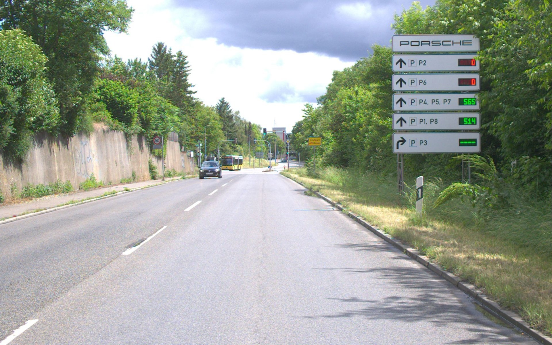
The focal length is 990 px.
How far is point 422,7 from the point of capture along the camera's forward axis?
41.6 m

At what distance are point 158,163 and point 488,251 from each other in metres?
61.9

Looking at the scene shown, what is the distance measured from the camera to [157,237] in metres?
18.5

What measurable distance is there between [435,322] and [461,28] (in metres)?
22.3

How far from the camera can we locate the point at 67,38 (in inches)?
1652

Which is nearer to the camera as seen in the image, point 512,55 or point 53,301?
point 53,301

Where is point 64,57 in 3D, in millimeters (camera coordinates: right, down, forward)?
(-8691, -4579, 40785)

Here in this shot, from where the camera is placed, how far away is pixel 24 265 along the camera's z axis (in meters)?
14.4

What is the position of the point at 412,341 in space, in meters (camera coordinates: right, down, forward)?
(1.15, 1.43, 8.20)

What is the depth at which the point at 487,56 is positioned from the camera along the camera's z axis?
2801 cm

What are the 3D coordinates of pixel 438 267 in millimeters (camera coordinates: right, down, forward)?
(2209, 1322, 13281)

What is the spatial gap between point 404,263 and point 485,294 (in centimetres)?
367

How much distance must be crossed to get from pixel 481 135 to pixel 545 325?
2006cm

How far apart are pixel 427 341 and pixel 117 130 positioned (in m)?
48.3

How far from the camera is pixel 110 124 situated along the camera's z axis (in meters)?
54.7

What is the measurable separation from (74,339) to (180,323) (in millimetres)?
1100

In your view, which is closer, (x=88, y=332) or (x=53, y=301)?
(x=88, y=332)

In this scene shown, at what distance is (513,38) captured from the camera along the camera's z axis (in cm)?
2470

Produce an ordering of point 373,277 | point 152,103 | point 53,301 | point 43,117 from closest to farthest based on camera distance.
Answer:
1. point 53,301
2. point 373,277
3. point 43,117
4. point 152,103

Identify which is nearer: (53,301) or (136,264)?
(53,301)

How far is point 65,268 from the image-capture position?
1382cm

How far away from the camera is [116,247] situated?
16720 mm

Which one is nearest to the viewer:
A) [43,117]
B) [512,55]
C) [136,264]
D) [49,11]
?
[136,264]
